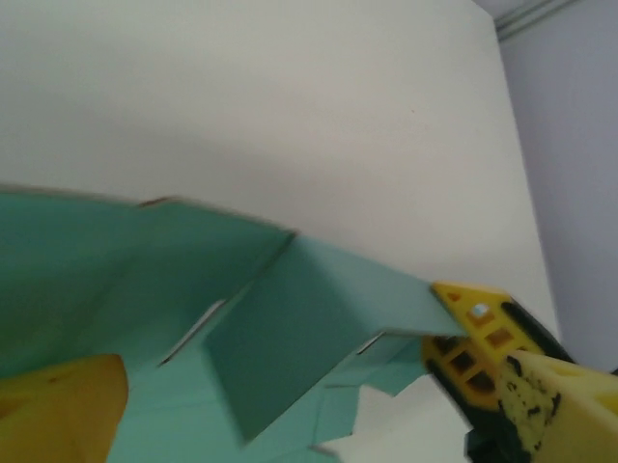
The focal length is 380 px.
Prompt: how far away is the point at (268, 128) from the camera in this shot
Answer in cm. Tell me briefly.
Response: 28.0cm.

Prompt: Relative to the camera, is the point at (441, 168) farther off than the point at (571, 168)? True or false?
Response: false

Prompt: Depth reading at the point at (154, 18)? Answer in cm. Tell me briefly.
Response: 23.6cm or so.

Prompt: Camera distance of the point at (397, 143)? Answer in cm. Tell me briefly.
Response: Approximately 38.6cm.

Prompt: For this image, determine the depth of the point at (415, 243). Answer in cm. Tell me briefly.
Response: Approximately 37.5cm.

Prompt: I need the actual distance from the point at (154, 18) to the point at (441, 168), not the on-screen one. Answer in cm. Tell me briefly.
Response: roughly 32.8cm

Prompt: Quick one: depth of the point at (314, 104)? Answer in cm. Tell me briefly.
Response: Approximately 31.6cm.

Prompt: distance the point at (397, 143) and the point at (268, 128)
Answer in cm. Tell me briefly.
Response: roughly 16.1cm

